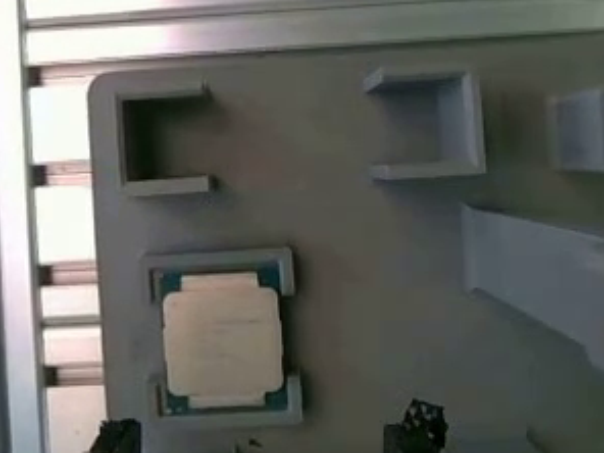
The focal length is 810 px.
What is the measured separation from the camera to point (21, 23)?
0.31 m

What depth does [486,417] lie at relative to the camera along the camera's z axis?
327mm

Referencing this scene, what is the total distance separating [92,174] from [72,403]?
9.1 cm

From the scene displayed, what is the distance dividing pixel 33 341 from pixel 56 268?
30 millimetres

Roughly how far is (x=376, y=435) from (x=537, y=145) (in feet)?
0.42

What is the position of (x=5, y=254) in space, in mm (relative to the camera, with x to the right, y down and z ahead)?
(-118, 11, 315)

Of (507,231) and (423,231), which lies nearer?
(507,231)

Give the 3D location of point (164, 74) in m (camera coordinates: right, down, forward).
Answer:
(-0.054, -0.059, 0.307)

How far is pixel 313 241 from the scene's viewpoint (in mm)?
316

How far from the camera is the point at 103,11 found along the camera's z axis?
310mm

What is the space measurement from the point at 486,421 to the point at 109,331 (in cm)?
14.9

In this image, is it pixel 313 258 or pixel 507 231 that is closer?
pixel 507 231

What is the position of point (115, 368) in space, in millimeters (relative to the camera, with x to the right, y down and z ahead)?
(-73, 55, 316)

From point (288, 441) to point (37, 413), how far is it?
0.327 feet

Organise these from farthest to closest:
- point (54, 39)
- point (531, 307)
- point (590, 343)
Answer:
point (54, 39) > point (531, 307) > point (590, 343)

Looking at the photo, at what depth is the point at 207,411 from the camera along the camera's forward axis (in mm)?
308

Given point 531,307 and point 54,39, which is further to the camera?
point 54,39

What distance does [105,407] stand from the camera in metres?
0.32

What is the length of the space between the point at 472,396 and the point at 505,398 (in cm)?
1.2

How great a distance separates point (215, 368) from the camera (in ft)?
0.99

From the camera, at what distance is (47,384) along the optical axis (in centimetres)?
32.3

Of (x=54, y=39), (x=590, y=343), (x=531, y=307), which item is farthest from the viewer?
(x=54, y=39)

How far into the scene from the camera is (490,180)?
32.0cm
